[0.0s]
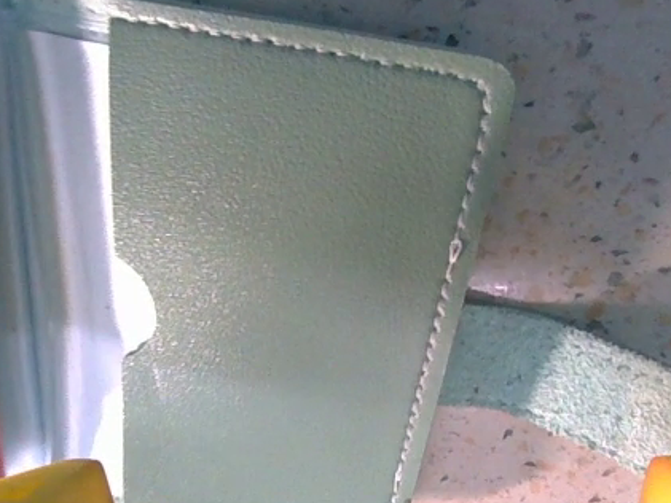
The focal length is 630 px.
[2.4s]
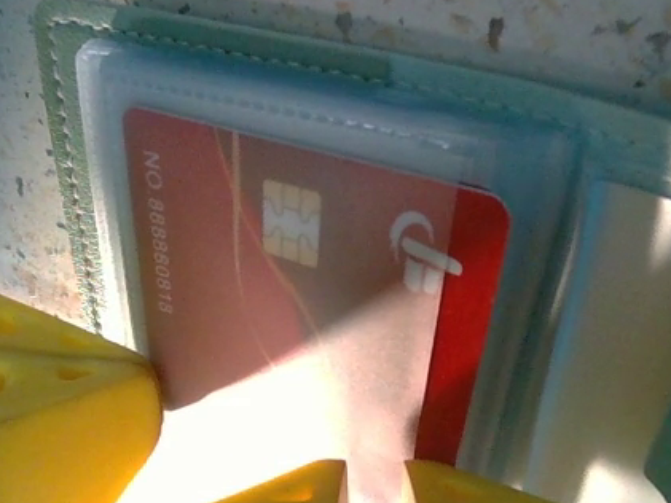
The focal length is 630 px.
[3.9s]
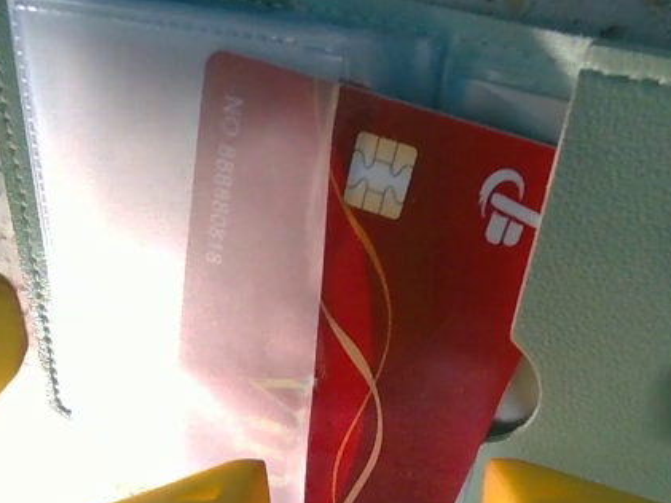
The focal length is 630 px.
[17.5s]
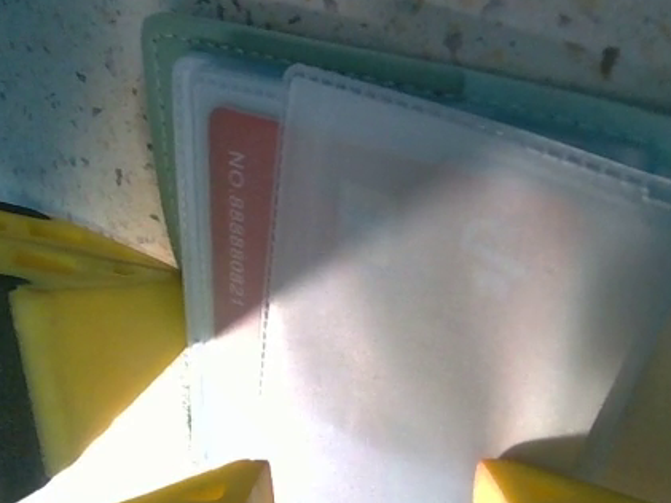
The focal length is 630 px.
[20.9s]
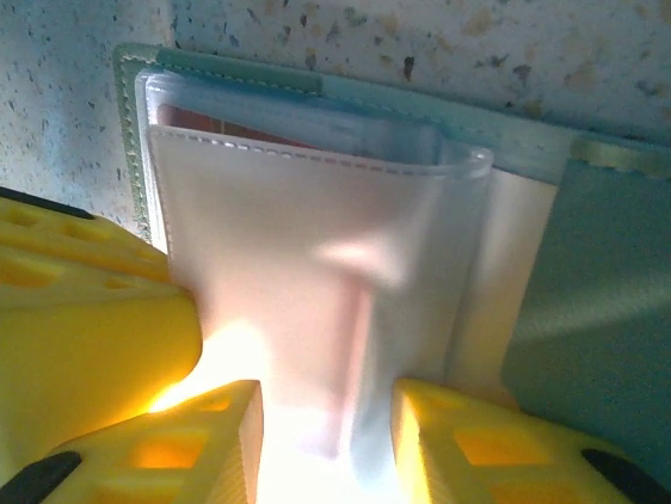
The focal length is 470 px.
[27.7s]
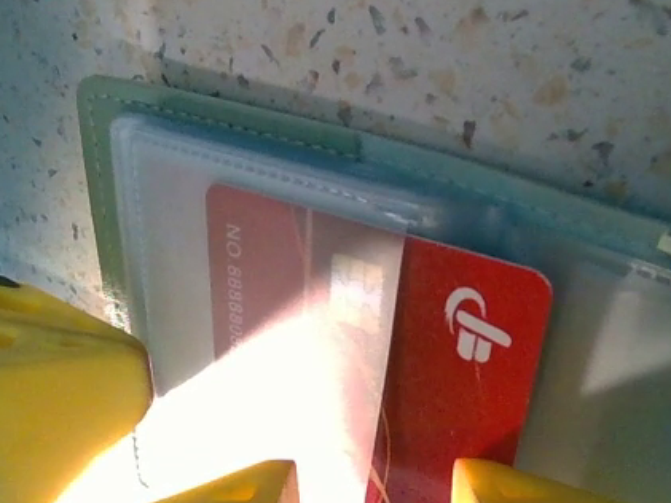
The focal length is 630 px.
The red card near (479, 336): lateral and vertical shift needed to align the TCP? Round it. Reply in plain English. The move is 1 cm right and 3 cm up.
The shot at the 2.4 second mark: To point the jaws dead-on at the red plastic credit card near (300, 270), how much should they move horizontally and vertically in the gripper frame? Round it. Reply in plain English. It needs 1 cm left and 3 cm up.
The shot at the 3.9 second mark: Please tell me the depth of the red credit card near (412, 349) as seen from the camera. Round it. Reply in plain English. Its depth is about 10 cm.
